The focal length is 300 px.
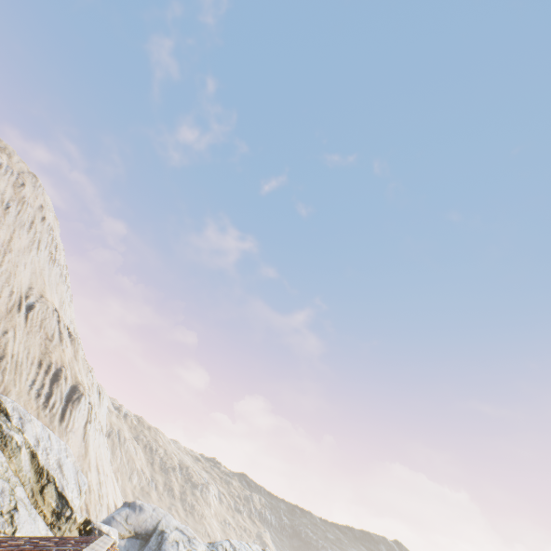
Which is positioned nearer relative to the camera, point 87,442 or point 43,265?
point 87,442

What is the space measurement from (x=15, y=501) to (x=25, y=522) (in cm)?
97

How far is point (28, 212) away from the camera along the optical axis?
57.5 meters

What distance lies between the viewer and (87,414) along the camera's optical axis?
40.9 m

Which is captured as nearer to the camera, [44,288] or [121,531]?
[121,531]

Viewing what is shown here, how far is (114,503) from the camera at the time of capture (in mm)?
40513

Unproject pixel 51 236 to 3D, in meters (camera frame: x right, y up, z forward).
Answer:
(-49.00, 8.40, 64.97)

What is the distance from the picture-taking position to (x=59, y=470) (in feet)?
53.3

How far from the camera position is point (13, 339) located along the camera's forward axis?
3743 cm

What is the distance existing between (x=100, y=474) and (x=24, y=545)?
38531mm

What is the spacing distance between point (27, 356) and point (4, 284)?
11.5m

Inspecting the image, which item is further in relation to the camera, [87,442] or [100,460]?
[100,460]

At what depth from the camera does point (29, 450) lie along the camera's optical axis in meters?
15.2

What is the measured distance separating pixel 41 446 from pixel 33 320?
118 feet

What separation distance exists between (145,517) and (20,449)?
12.1 m

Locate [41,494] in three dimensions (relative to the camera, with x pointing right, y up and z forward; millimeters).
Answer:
(-11770, -11022, 14872)

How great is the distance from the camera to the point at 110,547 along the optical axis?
33.5 feet

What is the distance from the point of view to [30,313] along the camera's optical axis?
43.8 meters

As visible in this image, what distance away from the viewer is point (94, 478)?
1443 inches

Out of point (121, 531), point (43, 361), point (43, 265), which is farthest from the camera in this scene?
point (43, 265)

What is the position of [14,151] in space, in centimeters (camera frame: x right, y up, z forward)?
(-5845, 2774, 6651)

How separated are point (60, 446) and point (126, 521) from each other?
776cm

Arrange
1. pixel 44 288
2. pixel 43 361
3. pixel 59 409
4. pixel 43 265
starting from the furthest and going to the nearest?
1. pixel 43 265
2. pixel 44 288
3. pixel 43 361
4. pixel 59 409
